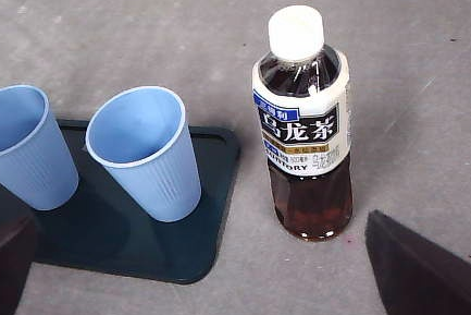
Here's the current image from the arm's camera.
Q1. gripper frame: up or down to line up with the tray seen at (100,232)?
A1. Down.

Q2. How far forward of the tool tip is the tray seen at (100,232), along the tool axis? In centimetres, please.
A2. 27.3 cm.

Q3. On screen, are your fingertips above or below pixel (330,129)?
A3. Below.

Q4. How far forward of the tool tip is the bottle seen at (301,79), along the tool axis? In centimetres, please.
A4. 16.4 cm.

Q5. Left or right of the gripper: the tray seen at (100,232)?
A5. Left.

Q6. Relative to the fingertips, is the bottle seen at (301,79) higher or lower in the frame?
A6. Higher.

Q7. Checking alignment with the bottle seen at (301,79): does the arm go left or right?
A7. Right.

